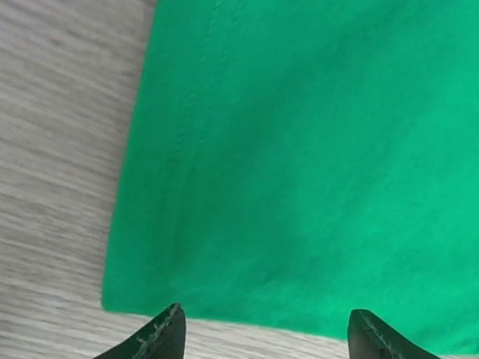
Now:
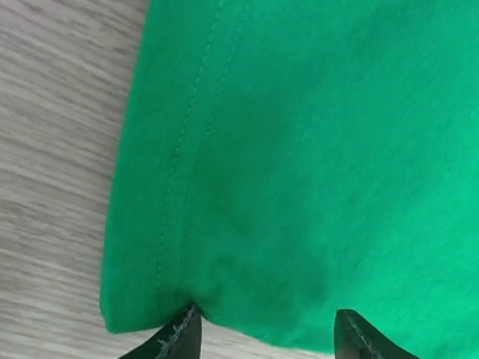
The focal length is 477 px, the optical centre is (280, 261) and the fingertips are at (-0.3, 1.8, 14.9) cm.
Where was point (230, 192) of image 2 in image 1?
[222, 192]
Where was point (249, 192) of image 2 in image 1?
[239, 191]
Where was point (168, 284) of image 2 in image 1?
[165, 276]
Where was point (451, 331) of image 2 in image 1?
[433, 316]
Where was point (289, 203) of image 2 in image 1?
[274, 200]
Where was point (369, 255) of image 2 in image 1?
[349, 246]
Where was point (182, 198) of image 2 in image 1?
[178, 198]
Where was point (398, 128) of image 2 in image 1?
[367, 132]
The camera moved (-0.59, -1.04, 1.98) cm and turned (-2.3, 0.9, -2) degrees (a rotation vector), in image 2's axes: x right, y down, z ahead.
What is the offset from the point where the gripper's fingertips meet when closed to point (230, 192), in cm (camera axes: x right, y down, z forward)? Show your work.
Same point in image 1: (222, 192)
Lens distortion: small
Without the rotation = (222, 192) rotated by (2.3, -0.9, 2) degrees = (217, 170)
Parallax in y = 170 - 192 = -22 px
Pixels from centre = 170 - 261 = -91 px
Depth = (focal length * move down - pixels from centre * move ahead) / parallax = (477 * (-1.04) - (-91) * 1.98) / (-22) = (-496.08 - (-180.18)) / (-22) = -315.9 / (-22) = 14.4 cm
Right of the camera = (x - centre x) * depth / focal length = (230 - 280) * 14.4 / 477 = -1.5 cm
Down from the camera = (y - centre y) * depth / focal length = (192 - 261) * 14.4 / 477 = -2.1 cm
Offset = (right, down, depth) - fingertips = (-1.5, -2.1, 14.4) - (-0.3, 1.8, 14.9) = (-1.2, -3.9, -0.5) cm
Between the fingers? no
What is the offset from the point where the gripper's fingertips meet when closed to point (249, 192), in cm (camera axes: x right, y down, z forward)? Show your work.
Same point in image 1: (239, 191)
Lens distortion: small
Without the rotation = (239, 191) rotated by (2.3, -0.9, 2) degrees = (234, 170)
Parallax in y = 170 - 192 = -22 px
Pixels from centre = 170 - 261 = -91 px
Depth = (focal length * move down - pixels from centre * move ahead) / parallax = (477 * (-1.04) - (-91) * 1.98) / (-22) = (-496.08 - (-180.18)) / (-22) = -315.9 / (-22) = 14.4 cm
Right of the camera = (x - centre x) * depth / focal length = (249 - 280) * 14.4 / 477 = -0.9 cm
Down from the camera = (y - centre y) * depth / focal length = (192 - 261) * 14.4 / 477 = -2.1 cm
Offset = (right, down, depth) - fingertips = (-0.9, -2.1, 14.4) - (-0.3, 1.8, 14.9) = (-0.6, -3.9, -0.5) cm
Between the fingers? no
